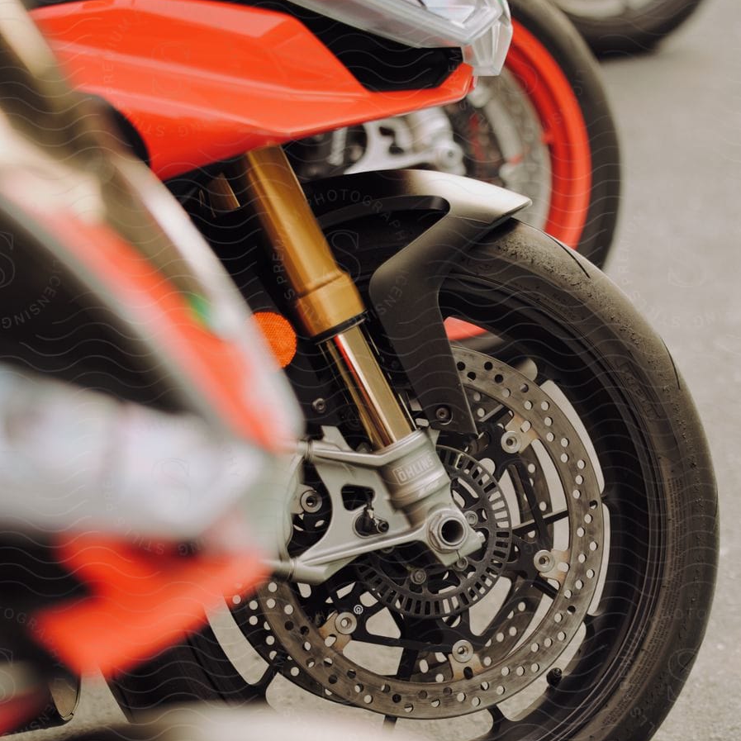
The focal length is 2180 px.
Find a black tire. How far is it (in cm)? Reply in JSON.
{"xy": [634, 501], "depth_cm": 208.3}
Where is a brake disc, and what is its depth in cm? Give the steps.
Pixel: (470, 601)
Opposite edges: (321, 696), (586, 446)
Apparent size = √((586 - 321)² + (696 - 446)²) = 364 px
True size ≈ 35.3 cm
Distance from the camera = focal length · true size / apparent size = 2180 · 35.3 / 364 = 211.4 cm
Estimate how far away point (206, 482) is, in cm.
126.7
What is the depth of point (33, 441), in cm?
126.6
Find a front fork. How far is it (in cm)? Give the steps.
Pixel: (351, 351)
Opposite edges: (250, 152), (458, 557)
Apparent size = √((458 - 250)² + (557 - 152)²) = 455 px
True size ≈ 41.7 cm
Distance from the camera = focal length · true size / apparent size = 2180 · 41.7 / 455 = 199.8 cm
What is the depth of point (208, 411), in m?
1.27
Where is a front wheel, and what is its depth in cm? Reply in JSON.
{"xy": [541, 564], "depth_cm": 212.5}
